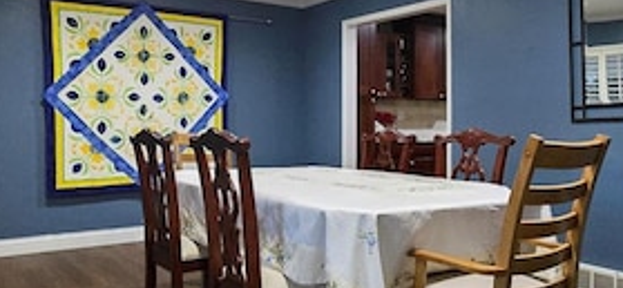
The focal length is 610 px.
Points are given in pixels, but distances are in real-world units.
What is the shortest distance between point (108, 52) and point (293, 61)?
5.63 feet

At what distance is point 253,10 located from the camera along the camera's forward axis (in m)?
5.75

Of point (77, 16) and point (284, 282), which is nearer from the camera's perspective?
point (284, 282)

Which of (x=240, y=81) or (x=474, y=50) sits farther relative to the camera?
(x=240, y=81)

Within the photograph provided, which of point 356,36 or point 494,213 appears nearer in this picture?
point 494,213

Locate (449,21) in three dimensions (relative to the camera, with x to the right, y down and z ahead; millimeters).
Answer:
(994, -873, 4205)

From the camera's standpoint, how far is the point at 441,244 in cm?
194

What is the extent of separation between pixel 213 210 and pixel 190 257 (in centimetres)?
57

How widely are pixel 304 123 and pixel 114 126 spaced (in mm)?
1754

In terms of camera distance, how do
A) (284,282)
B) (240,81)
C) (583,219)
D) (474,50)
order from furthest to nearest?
(240,81) > (474,50) > (284,282) > (583,219)

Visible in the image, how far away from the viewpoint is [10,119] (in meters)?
4.76

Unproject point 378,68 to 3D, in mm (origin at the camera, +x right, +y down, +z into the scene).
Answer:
(645, -711, 5612)

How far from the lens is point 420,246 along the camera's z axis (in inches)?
74.7

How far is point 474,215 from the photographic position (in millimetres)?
1979

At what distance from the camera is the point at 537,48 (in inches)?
141

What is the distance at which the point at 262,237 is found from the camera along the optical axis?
89.8 inches

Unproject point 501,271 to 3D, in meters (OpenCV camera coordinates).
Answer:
(0.51, 0.34, 1.59)

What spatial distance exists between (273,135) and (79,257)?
203cm

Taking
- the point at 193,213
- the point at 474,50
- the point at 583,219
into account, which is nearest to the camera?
the point at 583,219

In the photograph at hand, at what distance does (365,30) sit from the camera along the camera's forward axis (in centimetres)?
548

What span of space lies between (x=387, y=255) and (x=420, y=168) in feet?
12.4

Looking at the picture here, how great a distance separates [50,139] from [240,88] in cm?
163

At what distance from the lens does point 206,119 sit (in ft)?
17.9
